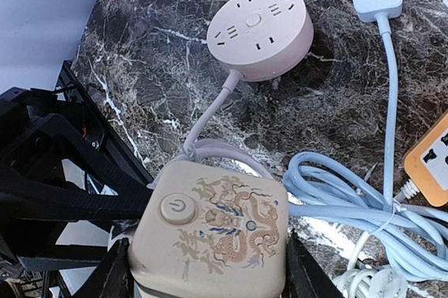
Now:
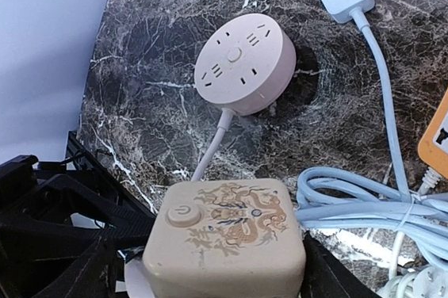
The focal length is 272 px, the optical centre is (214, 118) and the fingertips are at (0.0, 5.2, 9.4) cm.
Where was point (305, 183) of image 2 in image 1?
[296, 168]
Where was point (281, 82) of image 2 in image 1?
[293, 58]
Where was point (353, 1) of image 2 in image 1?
[382, 5]
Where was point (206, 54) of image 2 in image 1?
[224, 14]
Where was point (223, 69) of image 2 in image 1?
[239, 31]
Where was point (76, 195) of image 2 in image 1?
[68, 144]
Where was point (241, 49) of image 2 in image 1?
[261, 16]
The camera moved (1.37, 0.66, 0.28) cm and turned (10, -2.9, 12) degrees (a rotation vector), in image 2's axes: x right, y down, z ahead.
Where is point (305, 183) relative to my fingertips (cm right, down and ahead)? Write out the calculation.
Match in image 1: (296, 168)
Lens distortion: too large to triangulate
Estimated depth ≈ 21.5 cm
Right of the camera ≈ 7.7 cm
Down from the camera ≈ 5.5 cm
Offset = (right, down, depth) − fingertips = (7.7, 5.5, 21.5) − (0.0, 5.2, 9.4) = (7.7, 0.3, 12.1) cm
Between the fingers? no
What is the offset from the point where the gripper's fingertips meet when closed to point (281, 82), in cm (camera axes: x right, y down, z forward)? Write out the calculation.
Match in image 1: (293, 58)
Lens distortion: too large to triangulate
Estimated depth ≈ 22.8 cm
Right of the camera ≈ 5.8 cm
Down from the camera ≈ -3.0 cm
Offset = (right, down, depth) − fingertips = (5.8, -3.0, 22.8) − (0.0, 5.2, 9.4) = (5.8, -8.2, 13.4) cm
Between the fingers? no
